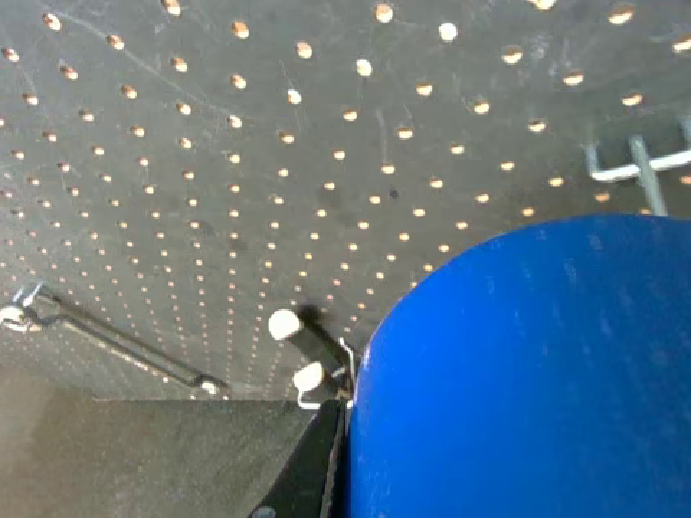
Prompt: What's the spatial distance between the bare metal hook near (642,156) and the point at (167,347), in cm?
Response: 36.6 cm

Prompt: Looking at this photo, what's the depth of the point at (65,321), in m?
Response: 0.364 m

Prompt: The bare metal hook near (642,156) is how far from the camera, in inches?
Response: 5.5 in

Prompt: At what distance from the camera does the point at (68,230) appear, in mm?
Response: 260 mm

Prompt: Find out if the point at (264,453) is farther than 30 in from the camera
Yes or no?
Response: no

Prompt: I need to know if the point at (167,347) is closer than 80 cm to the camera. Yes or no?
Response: yes

